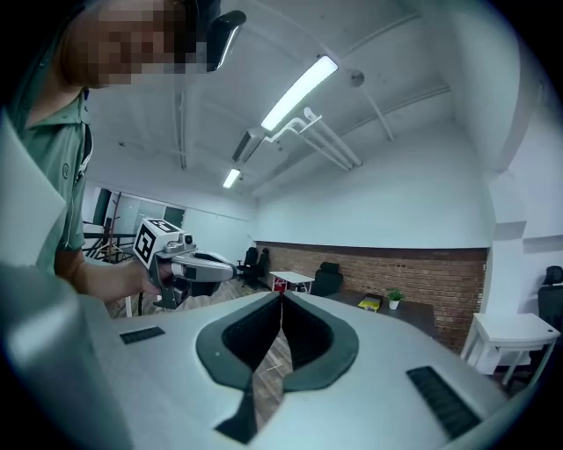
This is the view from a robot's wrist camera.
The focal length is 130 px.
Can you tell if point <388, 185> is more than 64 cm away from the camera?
Yep.
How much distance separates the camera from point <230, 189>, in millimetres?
4381 mm.
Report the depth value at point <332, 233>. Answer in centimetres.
211.7 cm.
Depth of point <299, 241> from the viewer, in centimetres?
276.5 cm.
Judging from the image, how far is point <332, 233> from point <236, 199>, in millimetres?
3569 mm.
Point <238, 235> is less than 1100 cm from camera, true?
Yep.
